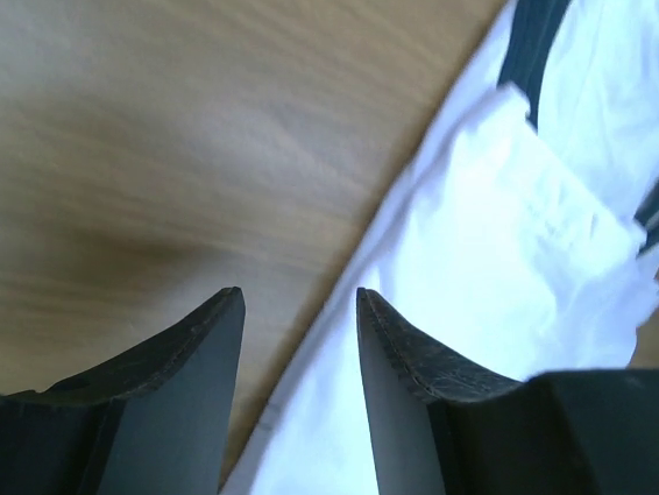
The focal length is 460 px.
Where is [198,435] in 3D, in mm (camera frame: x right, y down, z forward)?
(-28, 40, 95)

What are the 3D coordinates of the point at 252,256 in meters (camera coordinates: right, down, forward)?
(-0.031, 0.004, 0.181)

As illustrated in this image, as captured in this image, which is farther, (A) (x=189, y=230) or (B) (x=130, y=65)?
(A) (x=189, y=230)

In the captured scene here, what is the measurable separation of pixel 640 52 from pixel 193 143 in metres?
0.288

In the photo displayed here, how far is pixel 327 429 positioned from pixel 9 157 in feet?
0.537

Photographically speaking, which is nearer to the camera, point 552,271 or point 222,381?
point 222,381

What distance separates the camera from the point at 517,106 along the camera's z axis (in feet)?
0.701

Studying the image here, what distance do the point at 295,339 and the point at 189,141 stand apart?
0.314 feet

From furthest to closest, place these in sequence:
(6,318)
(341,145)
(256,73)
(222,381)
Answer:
(341,145) → (256,73) → (6,318) → (222,381)

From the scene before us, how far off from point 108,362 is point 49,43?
10.2cm

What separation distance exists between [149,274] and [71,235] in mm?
29

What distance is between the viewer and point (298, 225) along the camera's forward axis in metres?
0.189

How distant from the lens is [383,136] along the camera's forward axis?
201 millimetres

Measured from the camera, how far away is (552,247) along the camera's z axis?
246 millimetres

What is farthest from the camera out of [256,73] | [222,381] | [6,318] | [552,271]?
[552,271]

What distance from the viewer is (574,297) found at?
0.900 feet

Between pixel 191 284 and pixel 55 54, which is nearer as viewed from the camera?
pixel 55 54

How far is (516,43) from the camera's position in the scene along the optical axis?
223 millimetres

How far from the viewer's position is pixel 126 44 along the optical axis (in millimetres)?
141

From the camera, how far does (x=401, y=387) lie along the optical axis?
7.7cm

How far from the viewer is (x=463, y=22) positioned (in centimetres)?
20.9

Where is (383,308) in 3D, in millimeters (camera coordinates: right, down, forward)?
(14, 16, 122)

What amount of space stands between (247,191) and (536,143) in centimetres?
14.9
